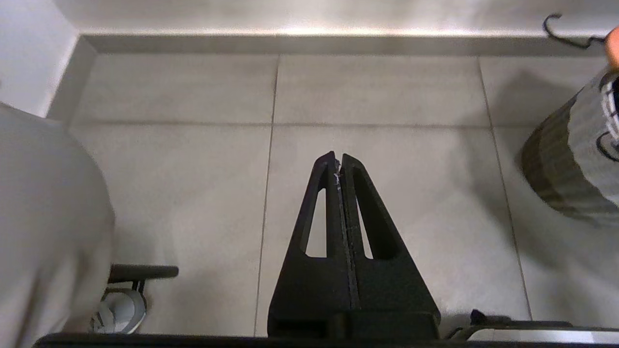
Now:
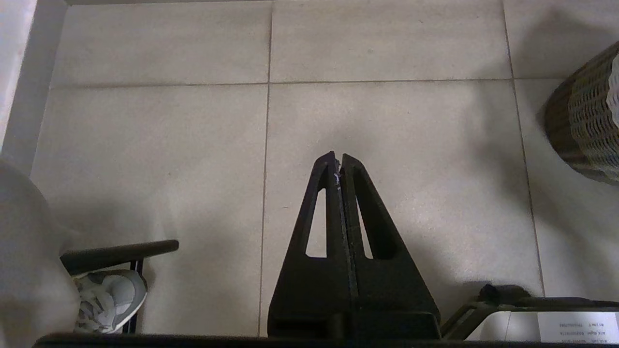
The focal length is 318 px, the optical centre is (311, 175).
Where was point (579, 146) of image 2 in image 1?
[551, 184]
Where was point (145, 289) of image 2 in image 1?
[144, 309]
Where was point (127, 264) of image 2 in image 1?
[130, 283]
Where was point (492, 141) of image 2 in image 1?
[476, 181]
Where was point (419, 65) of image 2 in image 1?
[407, 113]
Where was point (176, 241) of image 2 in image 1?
[176, 268]
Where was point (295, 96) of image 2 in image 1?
[295, 136]
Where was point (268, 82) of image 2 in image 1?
[272, 123]
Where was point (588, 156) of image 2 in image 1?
[560, 193]
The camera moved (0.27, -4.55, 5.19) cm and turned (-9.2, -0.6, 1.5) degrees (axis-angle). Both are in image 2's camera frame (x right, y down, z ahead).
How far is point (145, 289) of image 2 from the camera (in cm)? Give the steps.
In image 1: (144, 309)
Lens distortion: small
Corrected for the turn = (144, 309) rotated by (9.2, 0.6, -1.5) degrees = (160, 256)
Disparity in y = 256 − 289 = -33 px
Pixels from centre = 256 − 175 = 81 px
Depth = (focal length × move down − pixels from centre × move ahead) / disparity = (318 × (-4.55) − 81 × 5.19) / (-33) = (-1446.9 − 420.39) / (-33) = -1867.29 / (-33) = 56.6 cm
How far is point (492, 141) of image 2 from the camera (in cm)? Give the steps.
In image 1: (476, 181)
Lens distortion: small
Corrected for the turn = (476, 181) rotated by (9.2, 0.6, -1.5) degrees = (482, 125)
Disparity in y = 125 − 141 = -16 px
Pixels from centre = 125 − 175 = -50 px
Depth = (focal length × move down − pixels from centre × move ahead) / disparity = (318 × (-4.55) − (-50) × 5.19) / (-16) = (-1446.9 − (-259.5)) / (-16) = -1187.4 / (-16) = 74.2 cm
